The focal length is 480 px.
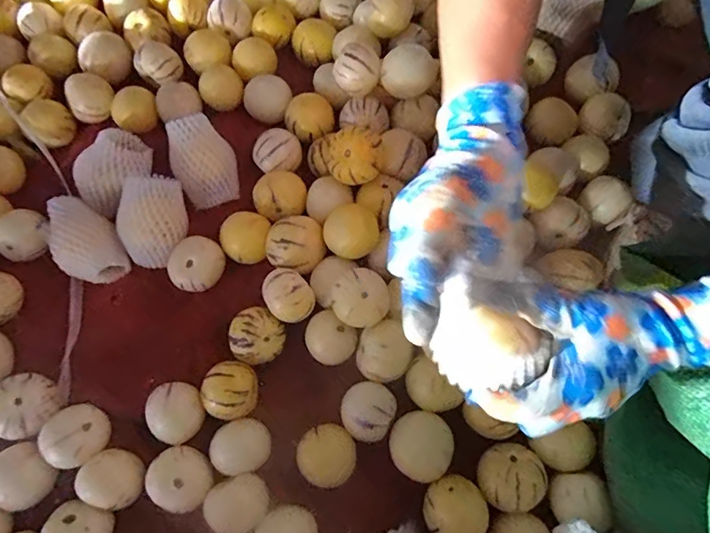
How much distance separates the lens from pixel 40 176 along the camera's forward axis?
57.0 centimetres

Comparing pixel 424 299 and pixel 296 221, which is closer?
pixel 424 299

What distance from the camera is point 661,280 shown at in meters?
0.361

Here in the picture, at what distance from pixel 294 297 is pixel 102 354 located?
0.222 metres

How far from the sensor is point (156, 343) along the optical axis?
0.512 m

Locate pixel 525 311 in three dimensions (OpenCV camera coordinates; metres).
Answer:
(0.102, 0.027, 0.287)

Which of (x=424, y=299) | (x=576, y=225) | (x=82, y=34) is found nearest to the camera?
(x=424, y=299)

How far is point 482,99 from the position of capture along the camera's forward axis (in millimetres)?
300

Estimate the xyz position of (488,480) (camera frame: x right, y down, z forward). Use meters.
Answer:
(0.119, 0.190, 0.426)

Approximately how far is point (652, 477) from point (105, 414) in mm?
490

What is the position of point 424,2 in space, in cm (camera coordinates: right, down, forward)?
(8.4, -32.2, 58.4)

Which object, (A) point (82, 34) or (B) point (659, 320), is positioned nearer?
(B) point (659, 320)

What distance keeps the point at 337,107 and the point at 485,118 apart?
11.76 inches

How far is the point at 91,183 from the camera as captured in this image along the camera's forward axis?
1.675 ft

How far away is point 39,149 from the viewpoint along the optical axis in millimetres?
570

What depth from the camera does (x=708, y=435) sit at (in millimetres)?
315

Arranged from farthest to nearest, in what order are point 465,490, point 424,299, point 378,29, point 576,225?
1. point 378,29
2. point 576,225
3. point 465,490
4. point 424,299

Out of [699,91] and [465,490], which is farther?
[465,490]

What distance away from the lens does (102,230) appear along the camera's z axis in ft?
1.664

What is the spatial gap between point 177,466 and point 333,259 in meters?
0.239

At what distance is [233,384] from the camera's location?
44.9 cm

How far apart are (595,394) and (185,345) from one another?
15.56 inches

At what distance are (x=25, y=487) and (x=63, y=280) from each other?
21.2 cm
